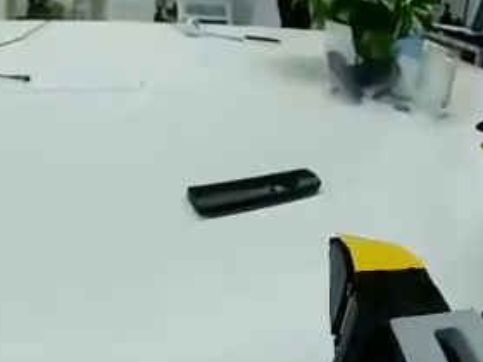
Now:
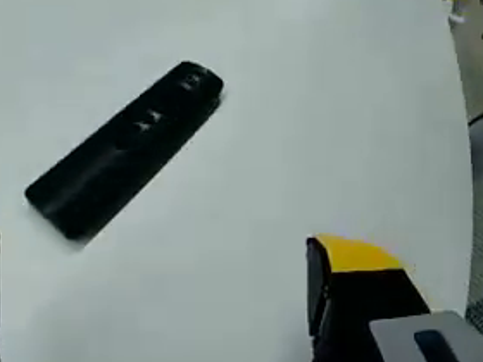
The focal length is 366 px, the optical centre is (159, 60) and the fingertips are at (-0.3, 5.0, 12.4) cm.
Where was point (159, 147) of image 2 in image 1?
[271, 199]
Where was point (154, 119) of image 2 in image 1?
[275, 187]
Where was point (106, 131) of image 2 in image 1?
[245, 181]
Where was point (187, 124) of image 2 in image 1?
[292, 196]
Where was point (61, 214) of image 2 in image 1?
[201, 206]
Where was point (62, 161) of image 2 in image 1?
[216, 184]
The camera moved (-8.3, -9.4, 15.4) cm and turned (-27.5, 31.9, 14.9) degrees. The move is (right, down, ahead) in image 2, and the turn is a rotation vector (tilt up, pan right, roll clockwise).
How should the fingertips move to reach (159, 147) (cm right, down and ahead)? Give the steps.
Match in image 1: (271, 199)
Lens distortion: too large to triangulate
Estimated depth ≈ 21.0 cm
Right of the camera = (x - centre x) × depth / focal length = (159 - 159) × 21.0 / 366 = 0.0 cm
Down from the camera = (y - centre y) × depth / focal length = (147 - 60) × 21.0 / 366 = 5.0 cm
Offset = (right, down, depth) - fingertips = (0.0, 5.0, 21.0) - (-0.3, 5.0, 12.4) = (0.3, 0.0, 8.6) cm
Between the fingers? no
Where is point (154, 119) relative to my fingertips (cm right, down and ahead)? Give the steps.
Match in image 1: (275, 187)
Lens distortion: too large to triangulate
Estimated depth ≈ 22.0 cm
Right of the camera = (x - centre x) × depth / focal length = (154 - 159) × 22.0 / 366 = -0.3 cm
Down from the camera = (y - centre y) × depth / focal length = (119 - 60) × 22.0 / 366 = 3.5 cm
Offset = (right, down, depth) - fingertips = (-0.3, 3.5, 22.0) - (-0.3, 5.0, 12.4) = (0.0, -1.5, 9.6) cm
Between the fingers? no
